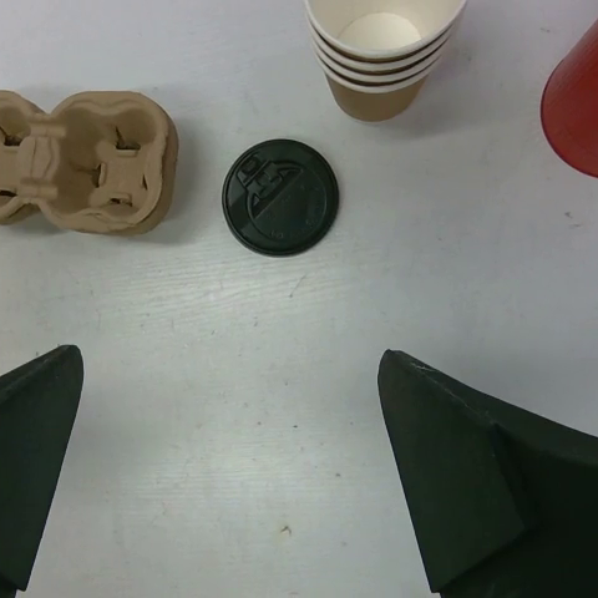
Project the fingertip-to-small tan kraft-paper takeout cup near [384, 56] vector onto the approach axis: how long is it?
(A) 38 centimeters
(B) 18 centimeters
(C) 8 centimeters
B
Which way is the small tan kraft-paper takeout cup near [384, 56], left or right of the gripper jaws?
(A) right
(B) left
A
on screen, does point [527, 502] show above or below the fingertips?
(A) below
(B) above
A
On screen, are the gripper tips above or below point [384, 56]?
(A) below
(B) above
A
